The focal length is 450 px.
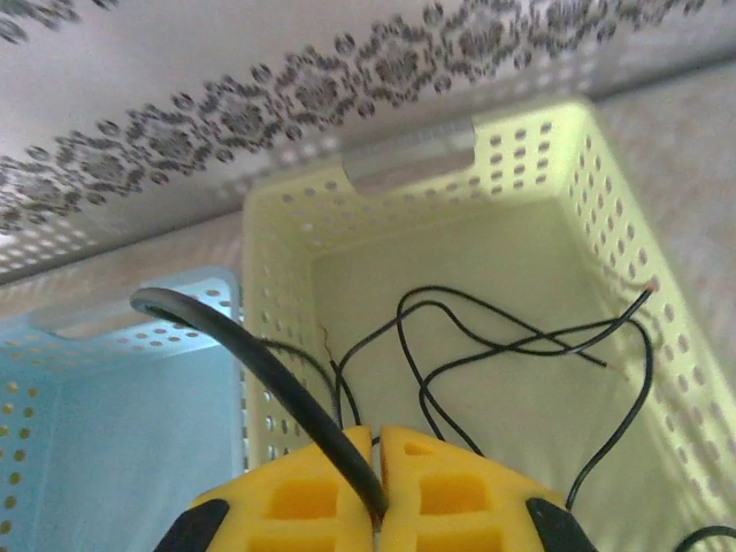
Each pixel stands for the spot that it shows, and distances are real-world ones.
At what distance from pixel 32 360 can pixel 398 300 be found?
0.870 ft

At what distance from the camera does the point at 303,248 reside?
1.081 feet

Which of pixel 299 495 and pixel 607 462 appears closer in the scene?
pixel 299 495

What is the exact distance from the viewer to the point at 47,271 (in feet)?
1.42

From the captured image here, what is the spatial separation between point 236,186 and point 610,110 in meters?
0.31

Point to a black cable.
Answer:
(277, 373)

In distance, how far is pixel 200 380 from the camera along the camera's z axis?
0.33m

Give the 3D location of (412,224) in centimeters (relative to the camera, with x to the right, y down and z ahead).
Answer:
(3.2, -4.0, 32.7)

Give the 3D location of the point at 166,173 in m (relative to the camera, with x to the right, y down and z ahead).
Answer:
(-0.165, -0.088, 0.367)

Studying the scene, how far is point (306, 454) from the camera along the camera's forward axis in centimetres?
7.8

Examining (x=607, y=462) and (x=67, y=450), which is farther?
(x=67, y=450)

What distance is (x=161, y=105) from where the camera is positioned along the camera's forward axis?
0.31 meters

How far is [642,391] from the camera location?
211 millimetres

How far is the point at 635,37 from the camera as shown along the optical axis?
0.33 metres

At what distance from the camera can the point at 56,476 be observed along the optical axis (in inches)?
12.65

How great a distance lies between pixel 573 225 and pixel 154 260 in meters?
0.34

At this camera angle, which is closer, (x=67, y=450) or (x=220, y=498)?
(x=220, y=498)

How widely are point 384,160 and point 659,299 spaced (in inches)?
6.44
